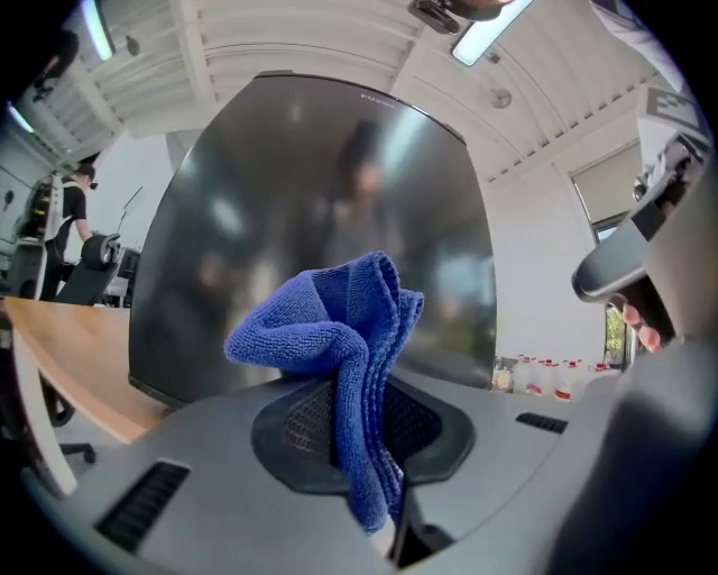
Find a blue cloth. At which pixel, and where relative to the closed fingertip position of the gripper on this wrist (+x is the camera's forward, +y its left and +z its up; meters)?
(336, 326), offset (-0.021, 0.020, 0.031)

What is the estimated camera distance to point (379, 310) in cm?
9.6

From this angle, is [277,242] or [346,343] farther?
[277,242]

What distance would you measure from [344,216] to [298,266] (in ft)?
0.203

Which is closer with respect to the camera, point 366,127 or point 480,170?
point 366,127

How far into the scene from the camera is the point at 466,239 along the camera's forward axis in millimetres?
203

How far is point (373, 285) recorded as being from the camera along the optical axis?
0.100m

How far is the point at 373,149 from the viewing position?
0.166 meters

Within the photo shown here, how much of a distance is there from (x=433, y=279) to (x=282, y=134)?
0.744ft

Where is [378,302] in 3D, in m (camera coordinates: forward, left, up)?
(0.098, -0.012, -0.011)

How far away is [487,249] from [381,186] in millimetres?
190

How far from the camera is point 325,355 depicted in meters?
0.086

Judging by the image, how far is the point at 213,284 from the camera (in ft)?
0.352

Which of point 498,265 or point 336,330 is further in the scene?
point 498,265

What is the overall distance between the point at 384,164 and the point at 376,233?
89mm

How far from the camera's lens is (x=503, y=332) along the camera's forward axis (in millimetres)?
1758

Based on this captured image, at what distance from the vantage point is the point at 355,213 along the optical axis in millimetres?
151

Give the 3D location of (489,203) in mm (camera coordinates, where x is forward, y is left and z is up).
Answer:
(2116, -2037, 1253)
